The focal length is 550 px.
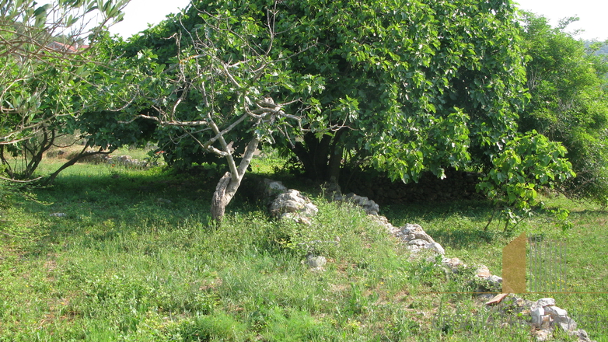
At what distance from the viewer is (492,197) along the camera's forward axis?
9.94m

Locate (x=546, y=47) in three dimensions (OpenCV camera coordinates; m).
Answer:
(5.53, -2.82, 12.68)

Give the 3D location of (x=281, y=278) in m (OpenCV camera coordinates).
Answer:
(-0.23, 1.05, 5.33)

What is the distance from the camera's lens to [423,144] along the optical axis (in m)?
8.89

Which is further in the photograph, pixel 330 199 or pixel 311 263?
pixel 330 199

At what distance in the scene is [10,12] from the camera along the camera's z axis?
325cm

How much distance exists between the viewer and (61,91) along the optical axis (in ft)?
16.9

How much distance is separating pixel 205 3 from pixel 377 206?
4.69 m

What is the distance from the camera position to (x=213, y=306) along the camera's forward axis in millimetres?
4755

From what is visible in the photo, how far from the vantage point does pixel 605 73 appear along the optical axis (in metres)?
14.9

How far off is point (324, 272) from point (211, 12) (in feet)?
19.1

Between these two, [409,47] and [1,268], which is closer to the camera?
[1,268]

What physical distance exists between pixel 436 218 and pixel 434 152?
2122 mm

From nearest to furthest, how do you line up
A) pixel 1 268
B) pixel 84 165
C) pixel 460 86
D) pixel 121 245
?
pixel 1 268
pixel 121 245
pixel 460 86
pixel 84 165

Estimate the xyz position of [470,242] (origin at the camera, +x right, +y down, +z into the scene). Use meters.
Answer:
(2.56, 1.11, 8.51)

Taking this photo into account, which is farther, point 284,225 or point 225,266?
point 284,225

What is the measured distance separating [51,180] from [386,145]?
22.2ft

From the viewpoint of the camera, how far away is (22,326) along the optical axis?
14.1 feet

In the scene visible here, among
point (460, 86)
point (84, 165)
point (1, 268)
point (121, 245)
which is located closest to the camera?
point (1, 268)

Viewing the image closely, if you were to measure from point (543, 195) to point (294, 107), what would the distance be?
812 centimetres

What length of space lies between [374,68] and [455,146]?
182 cm

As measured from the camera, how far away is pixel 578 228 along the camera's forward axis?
10.2 metres

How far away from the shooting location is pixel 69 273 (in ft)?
18.3
